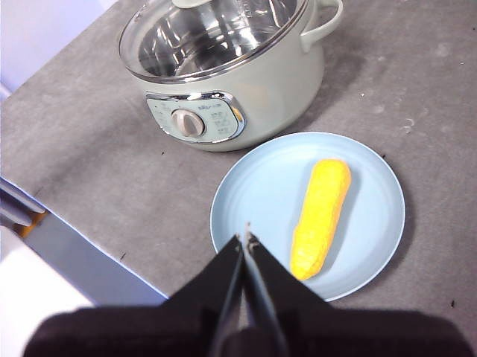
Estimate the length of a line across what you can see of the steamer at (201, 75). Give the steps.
Real size: about 22.7 cm
Endpoints: (134, 75), (322, 75)
Size in pixels = 322 - 134 = 188 px
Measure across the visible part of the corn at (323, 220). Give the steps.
Real size: about 3.6 cm
Endpoints: (301, 214), (336, 224)
Size in pixels = sqrt((336 - 301)^2 + (224 - 214)^2) = 36 px
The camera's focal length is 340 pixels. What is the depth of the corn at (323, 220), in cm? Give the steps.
Depth = focal length * real size / size in pixels = 340 * 3.6 / 36 = 34.0 cm
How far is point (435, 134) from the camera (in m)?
0.382
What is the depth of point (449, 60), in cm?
43.7
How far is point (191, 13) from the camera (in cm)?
48.2
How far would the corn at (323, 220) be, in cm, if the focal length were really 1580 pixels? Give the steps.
Depth = focal length * real size / size in pixels = 1580 * 3.6 / 36 = 158.0 cm
